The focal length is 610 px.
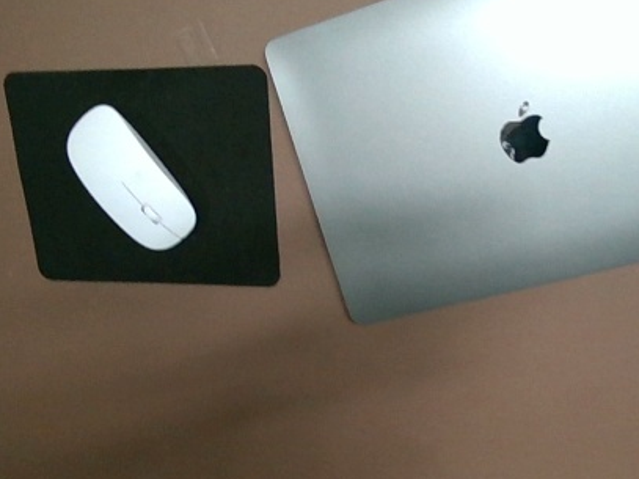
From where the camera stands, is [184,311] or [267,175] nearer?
[267,175]

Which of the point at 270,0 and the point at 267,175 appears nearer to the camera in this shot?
the point at 270,0

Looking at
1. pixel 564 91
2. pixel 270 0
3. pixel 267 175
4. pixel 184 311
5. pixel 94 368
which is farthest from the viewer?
pixel 94 368

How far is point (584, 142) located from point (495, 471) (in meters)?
0.265

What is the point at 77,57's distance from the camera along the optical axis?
469 mm

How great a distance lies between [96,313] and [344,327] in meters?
0.210

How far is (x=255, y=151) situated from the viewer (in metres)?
0.454

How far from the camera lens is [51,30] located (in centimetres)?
46.9

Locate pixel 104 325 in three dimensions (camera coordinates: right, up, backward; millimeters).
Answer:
(-179, -73, -519)

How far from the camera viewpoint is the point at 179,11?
0.444 metres

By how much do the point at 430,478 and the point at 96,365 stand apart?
30.0 centimetres

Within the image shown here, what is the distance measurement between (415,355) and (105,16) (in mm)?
333

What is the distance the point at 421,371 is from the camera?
1.520 ft

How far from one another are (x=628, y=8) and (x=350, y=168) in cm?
20.2

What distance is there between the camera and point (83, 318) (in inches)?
20.52

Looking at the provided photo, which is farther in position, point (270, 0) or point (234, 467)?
point (234, 467)

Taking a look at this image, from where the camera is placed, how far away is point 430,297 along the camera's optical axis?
0.442m

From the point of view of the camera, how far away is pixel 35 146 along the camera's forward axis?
1.618 ft

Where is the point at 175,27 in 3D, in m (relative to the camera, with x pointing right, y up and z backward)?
(-0.100, 0.147, -0.447)

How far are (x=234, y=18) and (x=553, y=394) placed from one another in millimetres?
357

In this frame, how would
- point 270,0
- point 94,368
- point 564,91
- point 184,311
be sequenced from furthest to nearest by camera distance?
point 94,368 → point 184,311 → point 270,0 → point 564,91

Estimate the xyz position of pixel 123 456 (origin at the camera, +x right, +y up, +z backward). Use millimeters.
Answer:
(-176, -196, -547)

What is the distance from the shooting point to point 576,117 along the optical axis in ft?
1.286
